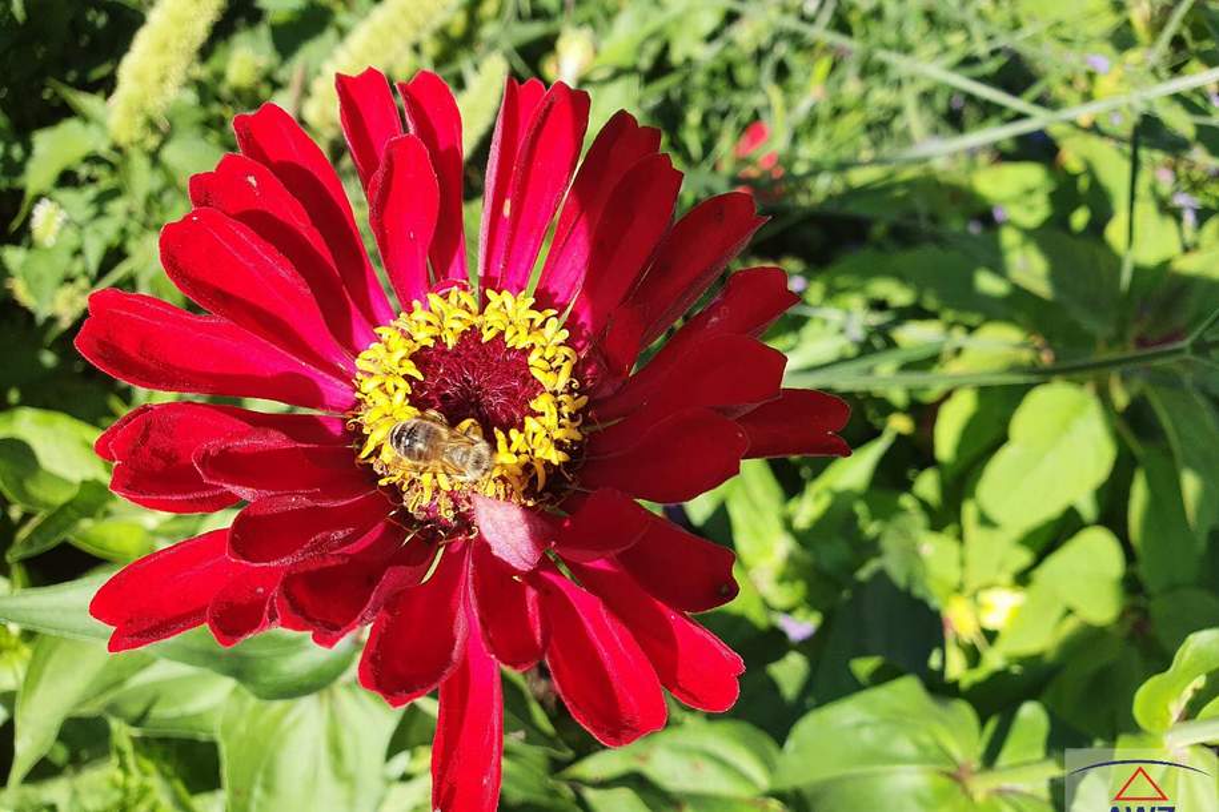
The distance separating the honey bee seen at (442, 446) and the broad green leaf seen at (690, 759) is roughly 66mm.
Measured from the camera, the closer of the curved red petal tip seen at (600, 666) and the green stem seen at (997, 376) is the curved red petal tip.
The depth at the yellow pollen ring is 179mm.
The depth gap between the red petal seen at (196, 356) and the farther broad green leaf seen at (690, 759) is 36mm.
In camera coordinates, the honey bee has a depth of 164mm.
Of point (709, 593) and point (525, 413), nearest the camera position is point (709, 593).
